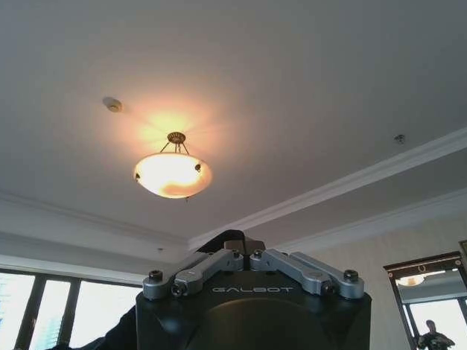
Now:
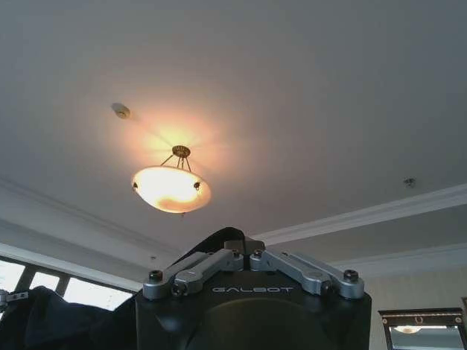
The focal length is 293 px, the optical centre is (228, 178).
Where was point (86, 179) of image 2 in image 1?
[85, 180]
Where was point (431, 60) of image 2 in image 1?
[409, 14]
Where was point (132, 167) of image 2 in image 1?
[131, 160]
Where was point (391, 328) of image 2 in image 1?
[397, 282]
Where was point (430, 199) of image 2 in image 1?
[420, 152]
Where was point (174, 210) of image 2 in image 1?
[178, 195]
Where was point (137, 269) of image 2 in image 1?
[146, 263]
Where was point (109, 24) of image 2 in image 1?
[91, 17]
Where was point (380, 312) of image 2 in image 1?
[385, 267]
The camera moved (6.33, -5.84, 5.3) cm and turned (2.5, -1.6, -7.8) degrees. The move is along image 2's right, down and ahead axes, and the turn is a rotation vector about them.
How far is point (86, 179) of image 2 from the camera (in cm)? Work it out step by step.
Same point in image 1: (85, 180)
Lens distortion: small
Corrected for the turn = (85, 180) rotated by (-2.5, 1.6, 7.8) degrees = (95, 174)
Parallax in x = 95 - 86 = 9 px, too small to triangulate
Estimated depth: about 277.0 cm
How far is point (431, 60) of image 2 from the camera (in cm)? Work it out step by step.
Same point in image 1: (409, 14)
Lens distortion: small
Corrected for the turn = (409, 14) rotated by (-2.5, 1.6, 7.8) degrees = (436, 54)
Parallax in y = 54 - 60 = -6 px, too small to triangulate
Estimated depth: about 144.8 cm
